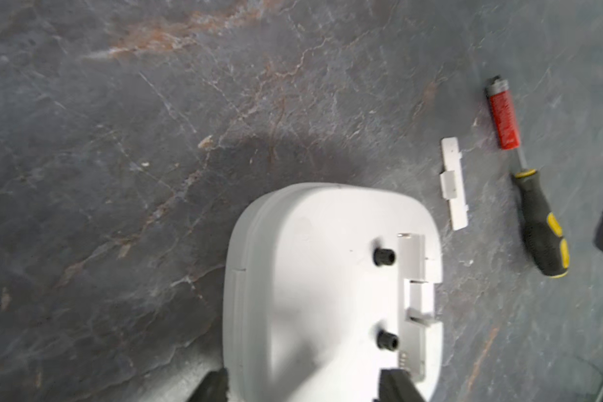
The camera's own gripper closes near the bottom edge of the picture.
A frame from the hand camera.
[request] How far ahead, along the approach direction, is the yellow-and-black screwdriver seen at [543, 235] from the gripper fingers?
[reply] 15.8 centimeters
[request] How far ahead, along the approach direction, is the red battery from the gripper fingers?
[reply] 19.1 centimeters
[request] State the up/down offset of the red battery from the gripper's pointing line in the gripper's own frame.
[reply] up: 4.9 centimeters
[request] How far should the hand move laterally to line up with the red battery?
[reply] right: 14.8 centimeters
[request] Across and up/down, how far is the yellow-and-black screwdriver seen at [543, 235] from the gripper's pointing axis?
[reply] right: 19.3 centimeters and down: 4.8 centimeters
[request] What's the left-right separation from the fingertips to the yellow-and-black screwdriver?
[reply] right: 19.3 centimeters
